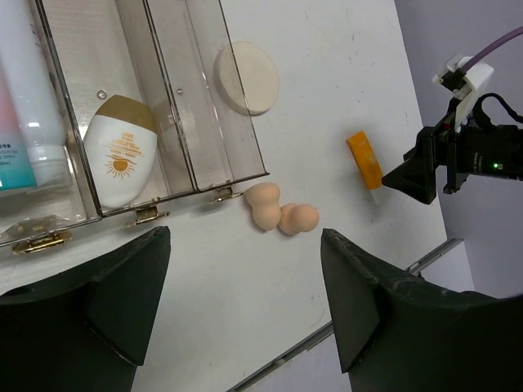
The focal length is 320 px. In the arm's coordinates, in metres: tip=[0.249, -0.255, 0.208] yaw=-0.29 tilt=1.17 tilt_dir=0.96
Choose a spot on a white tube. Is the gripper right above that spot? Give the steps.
White tube: pixel (22, 60)
Spot straight below the gripper: (128, 244)
Error right in the image ≈ -0.097 m
Error up in the image ≈ 0.126 m
Image right, in the arm's axes = (cos(yaw), sin(yaw)) = (cos(-0.29), sin(-0.29)) = (0.958, -0.286)
Image up, in the arm's axes = (-sin(yaw), cos(yaw)) = (0.286, 0.958)
Move = error right * image right + error up * image up = -0.097 * (0.958, -0.286) + 0.126 * (0.286, 0.958) = (-0.057, 0.148) m
Target = tip + move = (0.249, -0.255) + (-0.057, 0.148) = (0.192, -0.107) m
Distance to move = sqrt((-0.057)^2 + 0.148^2) = 0.159 m
Lined up (within 0.02 m)? 0.159 >= 0.02, so no
